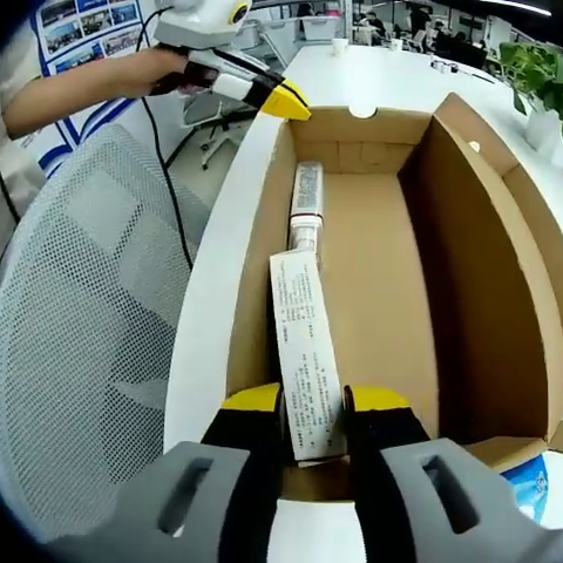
The white carton near (304, 337) is approximately 27 mm in width.
Measured from the camera, the cardboard shoe box is 170 mm away.
The z-distance from the camera to the white carton near (304, 337) is 124 mm.
The distance separating the cardboard shoe box near (458, 307) and the white carton near (304, 337) is roughly 127 mm.
